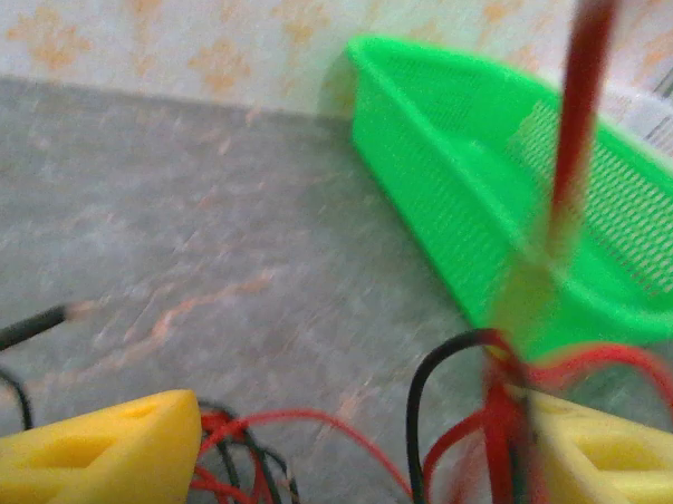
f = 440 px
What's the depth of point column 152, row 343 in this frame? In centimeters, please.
About 23.6 centimeters.

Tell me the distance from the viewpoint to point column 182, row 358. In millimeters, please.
About 235 millimeters.

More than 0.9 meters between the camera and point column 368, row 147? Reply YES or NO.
NO.

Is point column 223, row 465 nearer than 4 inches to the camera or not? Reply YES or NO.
NO.

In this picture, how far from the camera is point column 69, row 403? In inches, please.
About 7.9 inches.

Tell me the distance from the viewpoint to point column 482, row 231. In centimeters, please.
About 27.1 centimeters.

